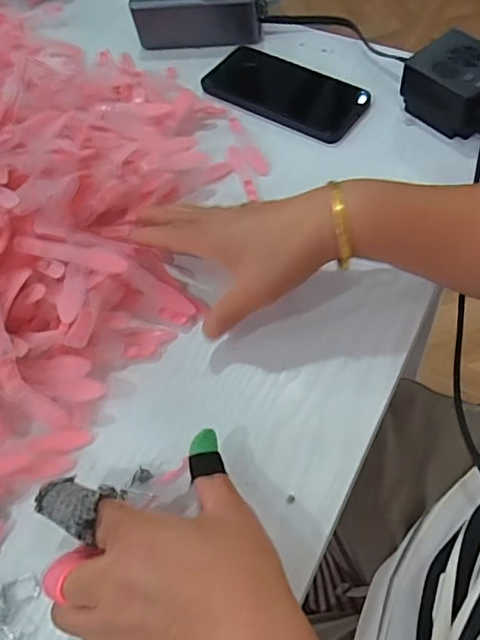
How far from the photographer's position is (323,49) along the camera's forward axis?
557 mm

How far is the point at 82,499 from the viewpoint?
29.2 centimetres

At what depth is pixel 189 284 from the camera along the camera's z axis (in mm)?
423

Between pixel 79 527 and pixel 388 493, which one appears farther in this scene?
pixel 388 493

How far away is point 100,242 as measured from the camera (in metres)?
0.41

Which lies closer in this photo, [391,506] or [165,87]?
[391,506]

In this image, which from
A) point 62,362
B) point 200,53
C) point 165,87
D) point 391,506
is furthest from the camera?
point 200,53

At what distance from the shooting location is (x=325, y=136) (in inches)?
18.87

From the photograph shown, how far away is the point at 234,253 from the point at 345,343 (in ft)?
0.33

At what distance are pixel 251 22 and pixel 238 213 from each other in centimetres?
31.2

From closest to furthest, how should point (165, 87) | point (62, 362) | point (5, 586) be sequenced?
1. point (5, 586)
2. point (62, 362)
3. point (165, 87)

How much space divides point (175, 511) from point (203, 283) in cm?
16.7

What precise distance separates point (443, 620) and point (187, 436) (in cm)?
18.4

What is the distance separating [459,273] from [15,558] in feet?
1.05

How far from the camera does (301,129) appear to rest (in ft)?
1.60

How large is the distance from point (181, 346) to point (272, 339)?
0.213 feet

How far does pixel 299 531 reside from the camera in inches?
12.55

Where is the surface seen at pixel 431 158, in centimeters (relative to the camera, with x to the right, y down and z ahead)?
(17.4, -14.7, 46.3)

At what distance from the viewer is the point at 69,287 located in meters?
0.37

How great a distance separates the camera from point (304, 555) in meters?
0.31

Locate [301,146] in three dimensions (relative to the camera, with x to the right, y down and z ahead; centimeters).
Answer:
(5.9, -16.1, 48.6)

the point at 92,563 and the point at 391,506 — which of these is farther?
the point at 391,506

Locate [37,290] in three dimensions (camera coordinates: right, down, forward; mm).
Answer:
(-128, -21, 376)
